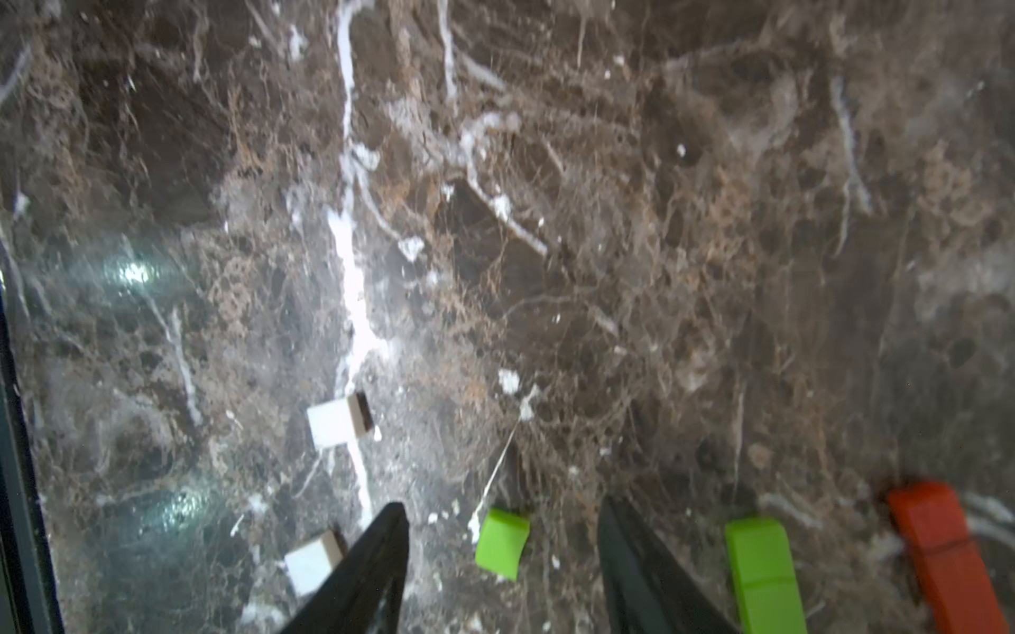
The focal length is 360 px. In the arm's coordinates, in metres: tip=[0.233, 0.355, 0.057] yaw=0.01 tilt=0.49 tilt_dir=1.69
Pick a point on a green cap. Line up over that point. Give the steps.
Green cap: pixel (503, 542)
Spot straight below the gripper: (515, 455)
Error right in the image ~ -0.004 m
Error up in the image ~ -0.029 m
Image right, in the arm's axes = (cos(yaw), sin(yaw)) = (cos(0.01), sin(0.01)) = (1.000, 0.010)
Image up, in the arm's axes = (-sin(yaw), cos(yaw)) = (-0.010, 1.000)
Move = error right * image right + error up * image up = -0.004 * (1.000, 0.010) + (-0.029) * (-0.010, 1.000) = (-0.004, -0.029) m
Target = tip + move = (0.233, 0.355) + (-0.004, -0.029) = (0.229, 0.326) m
Distance to move = sqrt((-0.004)**2 + (-0.029)**2) = 0.029 m
Lined up to begin with (within 0.02 m)? 0.029 >= 0.02, so no
